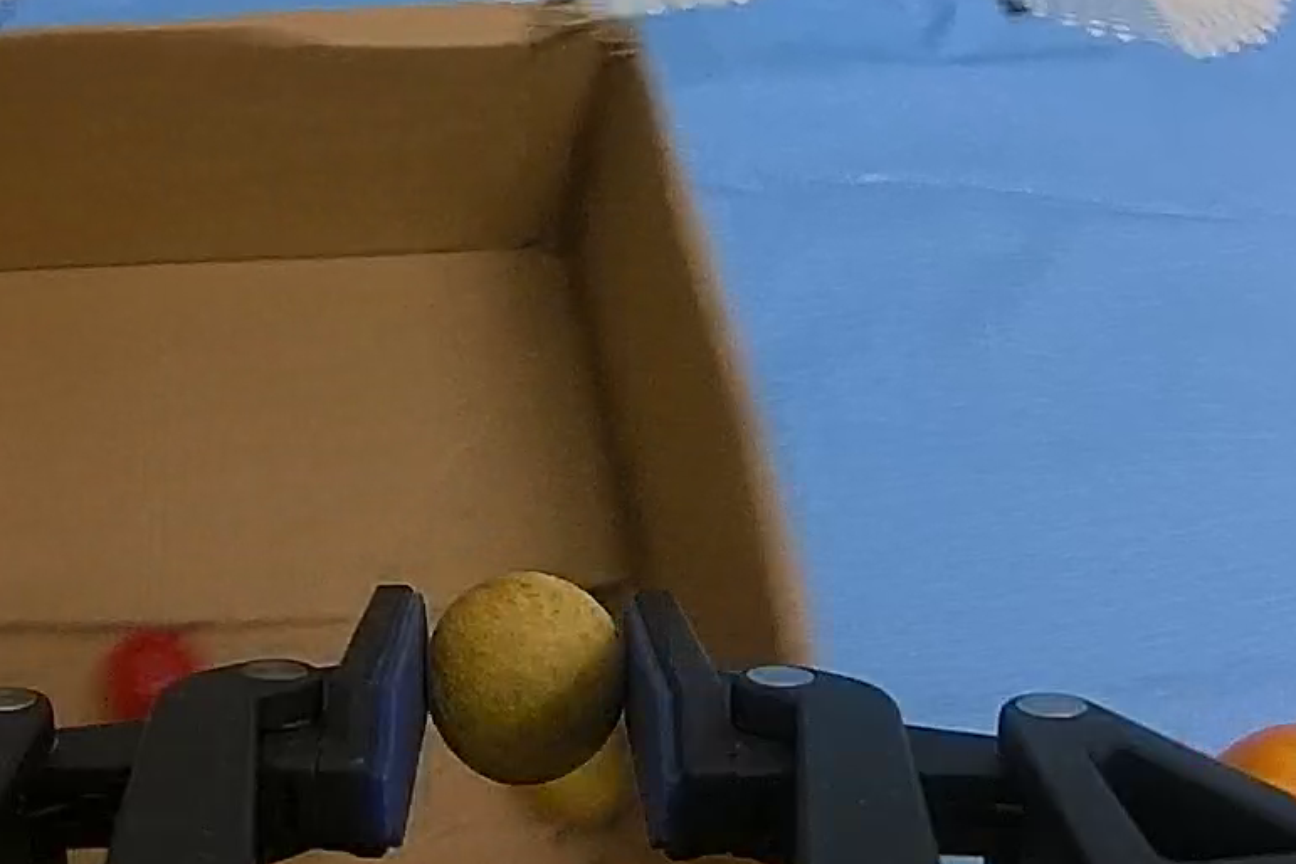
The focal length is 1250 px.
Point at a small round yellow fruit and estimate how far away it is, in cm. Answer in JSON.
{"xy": [523, 674], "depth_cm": 12.7}
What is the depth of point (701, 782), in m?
0.097
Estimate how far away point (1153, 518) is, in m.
0.412
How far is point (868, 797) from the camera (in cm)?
8.2
